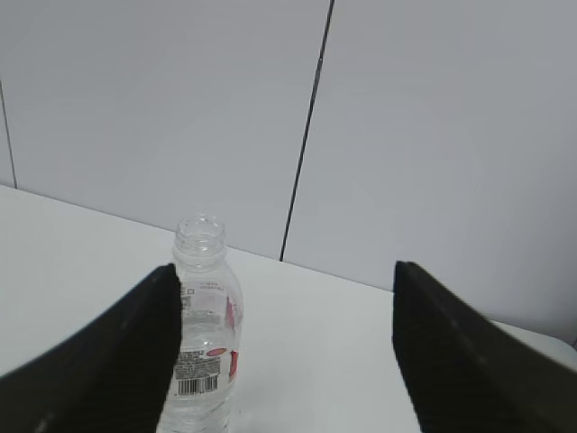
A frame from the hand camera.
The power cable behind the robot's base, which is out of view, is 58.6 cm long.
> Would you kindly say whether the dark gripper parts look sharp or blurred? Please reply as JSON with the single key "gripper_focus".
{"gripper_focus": "blurred"}
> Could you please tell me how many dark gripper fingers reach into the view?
Two
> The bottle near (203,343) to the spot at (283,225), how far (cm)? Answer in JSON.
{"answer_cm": 28.9}
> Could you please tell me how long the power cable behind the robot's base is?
58.6 cm
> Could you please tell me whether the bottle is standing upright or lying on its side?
Standing upright
